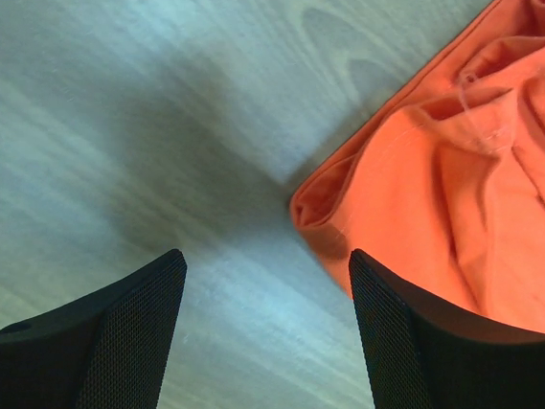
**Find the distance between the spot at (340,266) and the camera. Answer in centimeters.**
16.5

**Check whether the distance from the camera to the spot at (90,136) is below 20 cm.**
yes

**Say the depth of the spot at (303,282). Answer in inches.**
7.0

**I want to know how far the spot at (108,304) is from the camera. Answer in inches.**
3.6

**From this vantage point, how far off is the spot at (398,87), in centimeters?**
15.8

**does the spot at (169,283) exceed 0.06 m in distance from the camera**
yes

